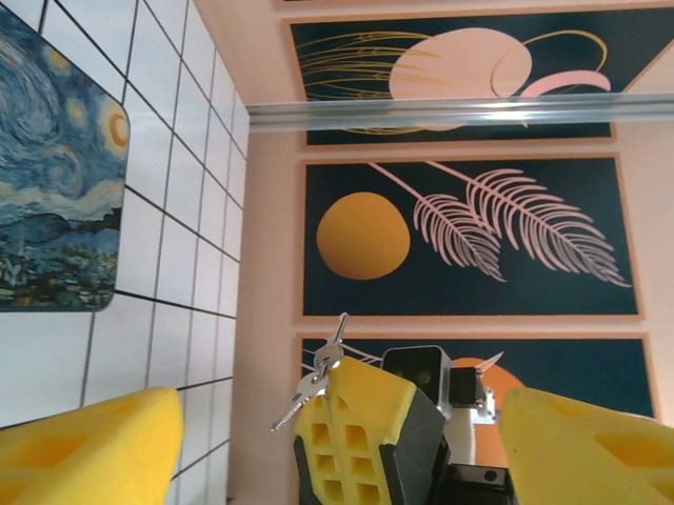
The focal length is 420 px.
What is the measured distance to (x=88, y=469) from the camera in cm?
6.0

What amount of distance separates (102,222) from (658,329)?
0.887m

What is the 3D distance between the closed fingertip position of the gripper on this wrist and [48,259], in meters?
0.177

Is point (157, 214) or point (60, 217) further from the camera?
point (157, 214)

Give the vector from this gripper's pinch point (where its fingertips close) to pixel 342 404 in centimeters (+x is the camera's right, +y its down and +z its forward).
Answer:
(0.2, 2.7, 7.5)

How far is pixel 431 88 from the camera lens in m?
0.799

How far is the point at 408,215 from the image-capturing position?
81.7cm

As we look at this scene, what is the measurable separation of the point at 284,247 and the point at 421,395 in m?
0.650

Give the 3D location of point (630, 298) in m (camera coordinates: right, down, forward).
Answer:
(0.540, 0.079, 0.754)

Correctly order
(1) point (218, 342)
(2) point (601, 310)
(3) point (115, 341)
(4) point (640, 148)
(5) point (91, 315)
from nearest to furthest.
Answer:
(5) point (91, 315)
(3) point (115, 341)
(1) point (218, 342)
(2) point (601, 310)
(4) point (640, 148)

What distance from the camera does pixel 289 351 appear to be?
77.0cm

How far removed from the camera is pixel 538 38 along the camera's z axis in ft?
2.187

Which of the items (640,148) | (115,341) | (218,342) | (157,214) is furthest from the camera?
(640,148)

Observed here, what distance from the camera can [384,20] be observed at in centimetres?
63.4

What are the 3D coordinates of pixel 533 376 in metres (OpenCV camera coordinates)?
(0.352, 0.215, 0.734)

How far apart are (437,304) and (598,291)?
29.6 cm

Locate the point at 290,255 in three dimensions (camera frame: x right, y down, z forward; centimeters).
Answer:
(-8.7, 0.0, 81.2)

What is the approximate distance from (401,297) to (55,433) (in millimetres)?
734

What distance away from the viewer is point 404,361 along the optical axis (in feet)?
0.869

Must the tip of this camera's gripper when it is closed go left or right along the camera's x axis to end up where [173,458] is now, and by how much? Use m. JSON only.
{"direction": "left", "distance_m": 0.036}

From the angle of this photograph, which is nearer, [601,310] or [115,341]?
[115,341]

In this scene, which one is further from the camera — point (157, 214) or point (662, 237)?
point (662, 237)

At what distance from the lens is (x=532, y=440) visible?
79 mm

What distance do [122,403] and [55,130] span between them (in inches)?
6.97

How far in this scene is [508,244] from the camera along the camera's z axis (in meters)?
0.789

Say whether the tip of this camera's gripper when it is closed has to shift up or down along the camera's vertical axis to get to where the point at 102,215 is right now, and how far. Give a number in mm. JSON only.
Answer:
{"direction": "up", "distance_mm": 57}

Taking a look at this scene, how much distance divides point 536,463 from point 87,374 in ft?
1.175
